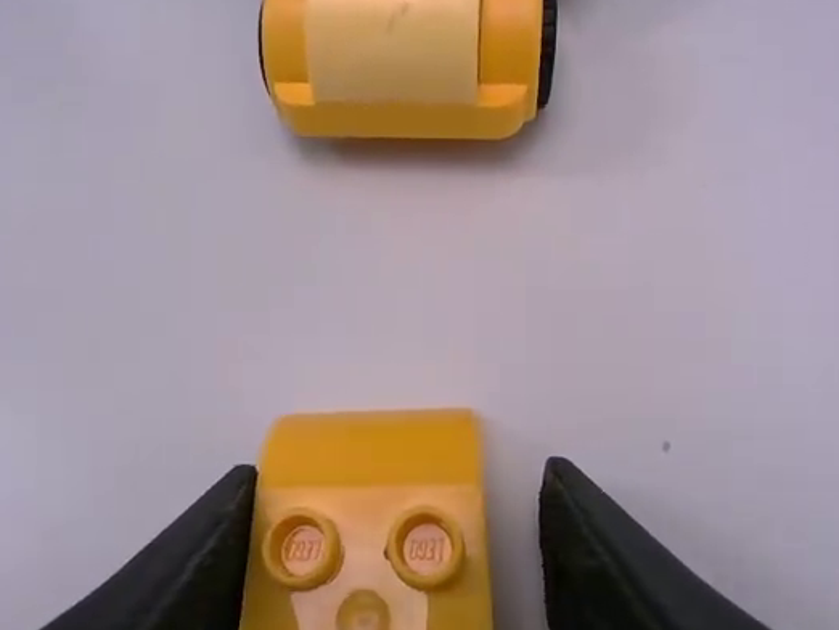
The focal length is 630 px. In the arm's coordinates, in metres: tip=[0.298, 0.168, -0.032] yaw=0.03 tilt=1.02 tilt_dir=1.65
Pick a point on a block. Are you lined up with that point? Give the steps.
Block: pixel (368, 450)
Where the gripper would land if lowered vertically: (403, 498)
Offset right in the image ≈ -0.004 m
Offset up in the image ≈ 0.005 m
Image right, in the arm's axes = (cos(yaw), sin(yaw)) = (cos(0.03), sin(0.03)) = (1.000, 0.030)
Image up, in the arm's axes = (-sin(yaw), cos(yaw)) = (-0.030, 1.000)
Move = offset right × image right + offset up × image up = -0.004 × (1.000, 0.030) + 0.005 × (-0.030, 1.000) = (-0.004, 0.005) m
Goal = tip + move = (0.298, 0.168) + (-0.004, 0.005) = (0.294, 0.173) m
Length of the move = √((-0.004)² + 0.005²) = 0.006 m
Lined up (within 0.02 m)? 0.006 < 0.02, so yes
